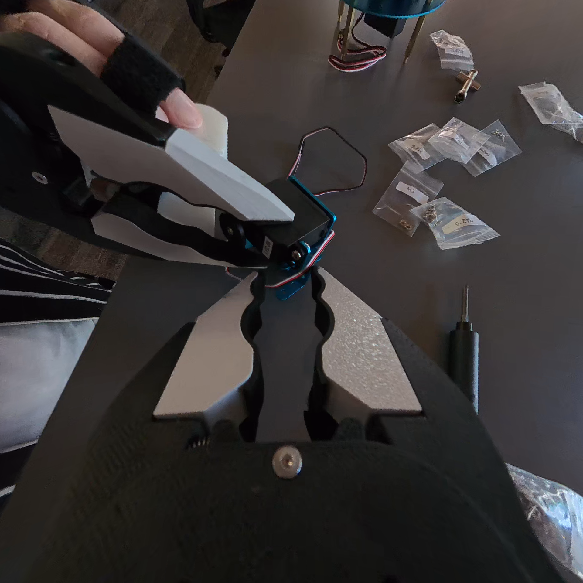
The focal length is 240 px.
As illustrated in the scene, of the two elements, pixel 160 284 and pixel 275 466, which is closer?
pixel 275 466

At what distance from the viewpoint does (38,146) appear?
10.0 cm

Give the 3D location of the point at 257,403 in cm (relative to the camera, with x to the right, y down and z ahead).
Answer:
(-2.2, 7.2, 15.8)

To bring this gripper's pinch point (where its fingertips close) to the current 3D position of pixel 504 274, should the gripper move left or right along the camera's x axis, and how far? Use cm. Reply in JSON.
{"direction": "right", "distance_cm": 17.3}

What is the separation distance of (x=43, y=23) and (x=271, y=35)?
0.889 feet

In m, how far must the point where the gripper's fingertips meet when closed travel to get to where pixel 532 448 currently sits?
0.195

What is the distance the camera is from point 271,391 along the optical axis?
0.541ft

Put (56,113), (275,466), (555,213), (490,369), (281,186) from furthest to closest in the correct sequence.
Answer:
(555,213), (490,369), (281,186), (56,113), (275,466)

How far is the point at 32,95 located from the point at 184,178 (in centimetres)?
5.3

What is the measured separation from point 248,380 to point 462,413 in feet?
0.188

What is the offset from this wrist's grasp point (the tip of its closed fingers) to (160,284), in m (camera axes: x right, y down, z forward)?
(-0.098, 0.008, 0.032)

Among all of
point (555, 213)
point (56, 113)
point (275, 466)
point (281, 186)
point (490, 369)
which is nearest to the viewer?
point (275, 466)

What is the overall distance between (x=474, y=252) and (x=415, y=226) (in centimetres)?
5.2

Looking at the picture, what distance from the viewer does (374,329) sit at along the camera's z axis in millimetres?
89

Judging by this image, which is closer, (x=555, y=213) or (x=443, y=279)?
(x=443, y=279)

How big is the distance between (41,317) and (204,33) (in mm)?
1730

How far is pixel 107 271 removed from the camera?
3.918ft

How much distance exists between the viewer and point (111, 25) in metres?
0.107

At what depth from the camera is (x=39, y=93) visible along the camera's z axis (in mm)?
86

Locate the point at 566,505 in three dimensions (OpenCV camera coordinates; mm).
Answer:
(162, 126, 144)

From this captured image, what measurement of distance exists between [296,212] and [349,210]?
9.3 cm

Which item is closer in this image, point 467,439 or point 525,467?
point 467,439

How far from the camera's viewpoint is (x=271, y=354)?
17.2cm

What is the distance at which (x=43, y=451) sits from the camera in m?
0.149

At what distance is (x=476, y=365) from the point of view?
0.160 meters

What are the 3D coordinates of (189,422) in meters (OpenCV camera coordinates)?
(-0.026, 0.033, 0.062)

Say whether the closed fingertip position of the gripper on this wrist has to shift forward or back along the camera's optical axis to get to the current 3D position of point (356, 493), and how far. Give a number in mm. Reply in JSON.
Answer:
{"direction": "back", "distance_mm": 108}
